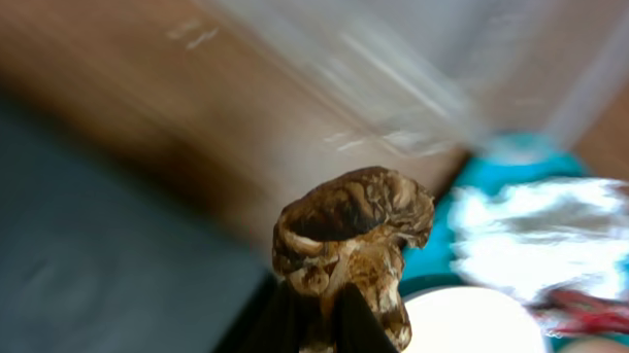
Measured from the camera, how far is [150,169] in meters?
0.220

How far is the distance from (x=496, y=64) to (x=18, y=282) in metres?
0.364

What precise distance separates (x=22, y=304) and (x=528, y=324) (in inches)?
15.02

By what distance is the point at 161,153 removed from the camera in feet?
0.721

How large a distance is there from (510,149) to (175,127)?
0.254m

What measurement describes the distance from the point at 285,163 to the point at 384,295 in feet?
0.526

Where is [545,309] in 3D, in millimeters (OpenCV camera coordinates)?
(191, 110, 270)

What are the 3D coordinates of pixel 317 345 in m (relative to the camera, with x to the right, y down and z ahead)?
(0.001, 0.041, 0.080)

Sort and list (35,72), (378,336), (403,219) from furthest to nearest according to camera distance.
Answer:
(35,72) > (403,219) > (378,336)

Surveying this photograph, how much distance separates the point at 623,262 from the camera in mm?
300

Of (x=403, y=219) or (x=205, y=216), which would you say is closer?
(x=403, y=219)

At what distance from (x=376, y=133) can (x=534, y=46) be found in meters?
0.146

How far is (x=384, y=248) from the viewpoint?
0.087 m

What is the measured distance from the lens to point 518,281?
257mm

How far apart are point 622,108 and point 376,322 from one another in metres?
0.345

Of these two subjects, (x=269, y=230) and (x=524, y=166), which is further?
(x=524, y=166)

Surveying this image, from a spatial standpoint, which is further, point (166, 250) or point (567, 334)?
point (567, 334)

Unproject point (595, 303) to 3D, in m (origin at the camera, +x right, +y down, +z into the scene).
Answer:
(0.219, 0.099, 0.255)

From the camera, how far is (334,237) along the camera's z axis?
0.081m

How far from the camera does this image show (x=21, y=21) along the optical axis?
19.6 centimetres

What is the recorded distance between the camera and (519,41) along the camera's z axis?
10.03 inches

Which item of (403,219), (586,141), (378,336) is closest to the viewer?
(378,336)

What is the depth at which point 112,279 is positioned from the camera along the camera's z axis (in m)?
0.223
